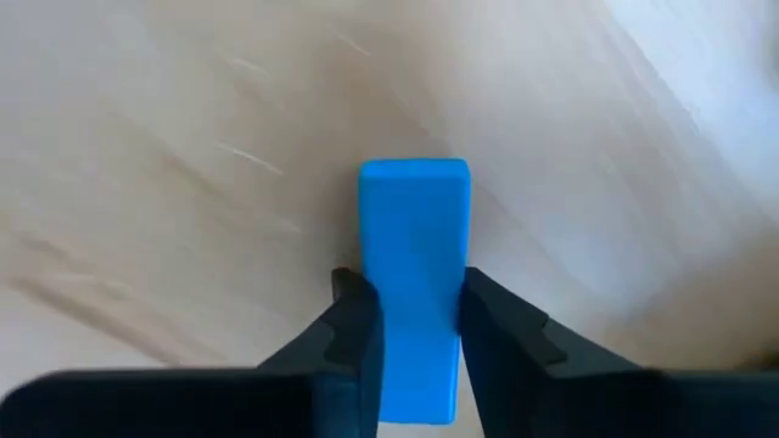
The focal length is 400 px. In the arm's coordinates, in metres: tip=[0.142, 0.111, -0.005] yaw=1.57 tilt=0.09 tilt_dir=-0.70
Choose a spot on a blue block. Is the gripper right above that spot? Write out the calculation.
Blue block: at (413, 230)
Where the gripper would land: (427, 283)
Gap right in the picture ≈ -0.004 m
Gap up in the picture ≈ 0.024 m
Picture right, in the arm's axes = (cos(yaw), sin(yaw)) = (cos(1.57), sin(1.57)) = (0.001, 1.000)
Picture up, in the arm's axes = (-sin(yaw), cos(yaw)) = (-1.000, 0.001)
Move = gap right × picture right + gap up × picture up = -0.004 × (0.001, 1.000) + 0.024 × (-1.000, 0.001) = (-0.024, -0.004) m
New position = tip + move = (0.142, 0.111) + (-0.024, -0.004) = (0.118, 0.107) m
Distance to move = √((-0.024)² + (-0.004)²) = 0.024 m
Lined up (within 0.02 m)? 0.024 ≥ 0.02, so no
